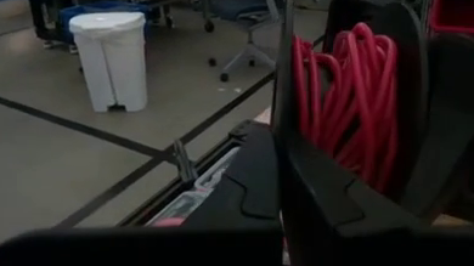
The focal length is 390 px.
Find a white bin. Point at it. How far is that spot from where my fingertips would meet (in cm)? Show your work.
Where the fingertips would meet: at (284, 148), depth ≈ 11.0 cm
White bin: at (106, 32), depth ≈ 233.7 cm
Ahead = object depth - fingertip depth = 233.7 - 11.0 = 222.7 cm
Right of the fingertips ≈ -85.3 cm
Down from the fingertips ≈ -30.3 cm
Straight-line distance = √(ahead² + right² + down²) = √(222.7² + (-85.3)² + (-30.3)²) = 240.4 cm
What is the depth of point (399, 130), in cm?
11.5
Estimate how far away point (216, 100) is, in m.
2.701
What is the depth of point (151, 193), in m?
1.802
